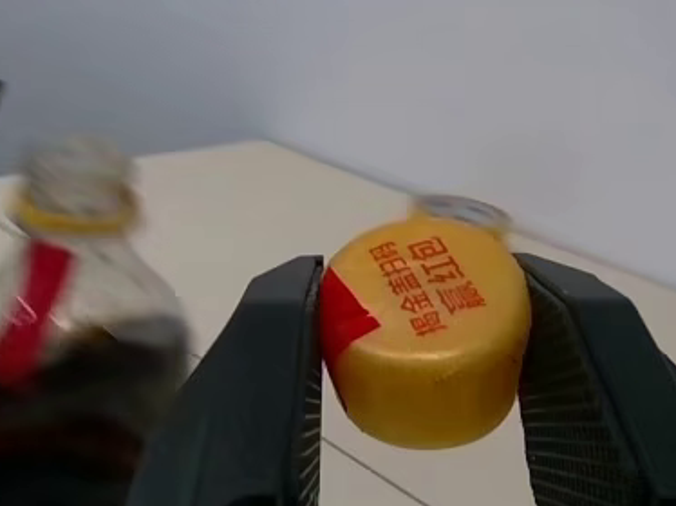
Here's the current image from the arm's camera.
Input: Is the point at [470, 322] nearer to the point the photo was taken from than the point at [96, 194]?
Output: yes
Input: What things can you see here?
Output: A golden cap with red Chinese writing, a clear bottle of dark liquid, and a blurry round item with a silvery top.
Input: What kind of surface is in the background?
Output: A plain cream-coloured tabletop
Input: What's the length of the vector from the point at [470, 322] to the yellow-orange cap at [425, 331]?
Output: 5mm
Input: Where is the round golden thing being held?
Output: Between the dark gripper fingers
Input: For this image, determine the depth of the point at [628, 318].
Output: 76mm
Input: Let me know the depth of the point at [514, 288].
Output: 88mm
